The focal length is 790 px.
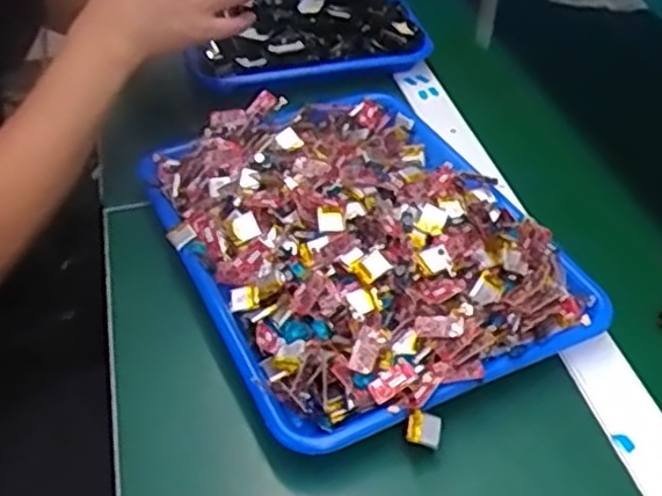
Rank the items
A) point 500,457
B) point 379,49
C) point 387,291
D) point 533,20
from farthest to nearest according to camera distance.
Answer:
point 533,20, point 379,49, point 387,291, point 500,457

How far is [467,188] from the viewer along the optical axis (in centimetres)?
60.8

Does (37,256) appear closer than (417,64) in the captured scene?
Yes

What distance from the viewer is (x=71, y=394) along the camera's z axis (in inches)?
29.10

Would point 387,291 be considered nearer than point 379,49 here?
Yes

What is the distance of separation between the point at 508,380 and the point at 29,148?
0.37 m

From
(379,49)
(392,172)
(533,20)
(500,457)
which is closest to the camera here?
(500,457)

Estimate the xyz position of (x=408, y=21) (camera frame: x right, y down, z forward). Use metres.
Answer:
(0.079, -0.230, 0.798)

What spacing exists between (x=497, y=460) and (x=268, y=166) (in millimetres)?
285

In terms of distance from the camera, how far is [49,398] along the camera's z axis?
735mm

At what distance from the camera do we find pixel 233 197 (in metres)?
0.58

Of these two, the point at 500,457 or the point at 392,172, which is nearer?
the point at 500,457

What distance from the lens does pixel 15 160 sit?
1.851ft

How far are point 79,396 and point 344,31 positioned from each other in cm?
43.8

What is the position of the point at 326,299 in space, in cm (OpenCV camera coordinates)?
(-0.3, 3.4, 51.7)

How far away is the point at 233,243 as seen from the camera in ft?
1.83

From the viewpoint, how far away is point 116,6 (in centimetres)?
57.7

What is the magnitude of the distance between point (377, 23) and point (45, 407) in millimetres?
490

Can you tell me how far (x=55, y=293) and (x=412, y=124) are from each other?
36.7cm

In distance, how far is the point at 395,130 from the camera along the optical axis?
0.68 metres

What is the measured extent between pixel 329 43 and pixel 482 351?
0.41 m

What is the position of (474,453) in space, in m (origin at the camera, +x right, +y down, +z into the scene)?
(0.086, 0.123, 0.472)

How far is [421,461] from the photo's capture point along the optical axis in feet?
1.54
